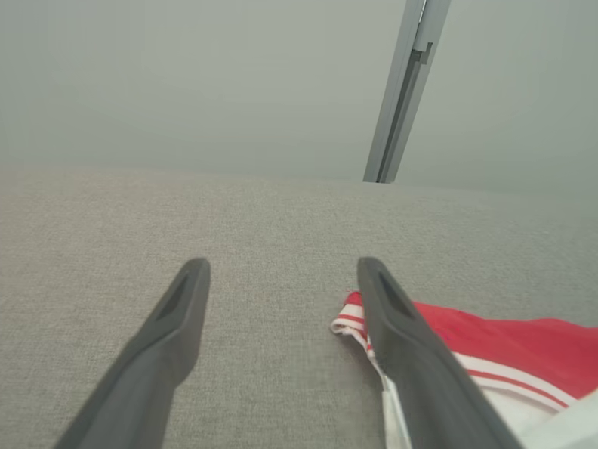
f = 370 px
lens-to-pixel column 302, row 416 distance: 178 mm
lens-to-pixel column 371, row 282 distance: 92 mm
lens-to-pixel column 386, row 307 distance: 84 mm
